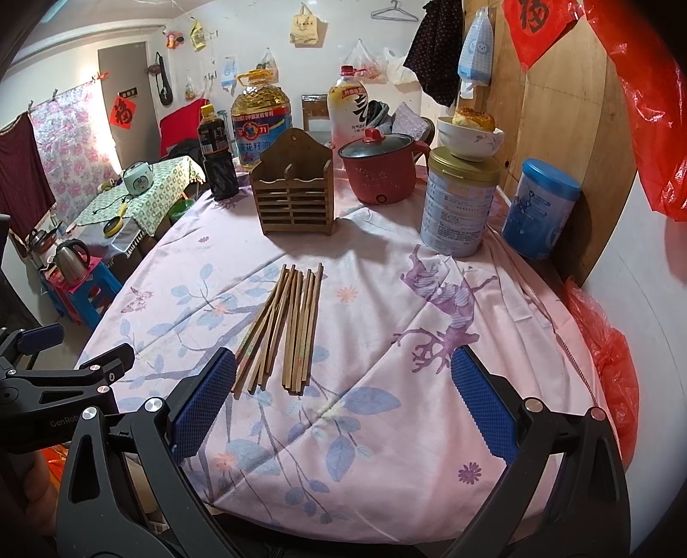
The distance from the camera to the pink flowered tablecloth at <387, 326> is 35.4 centimetres.
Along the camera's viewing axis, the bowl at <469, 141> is 33.2 centimetres out.
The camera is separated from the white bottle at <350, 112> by 57.0 centimetres.
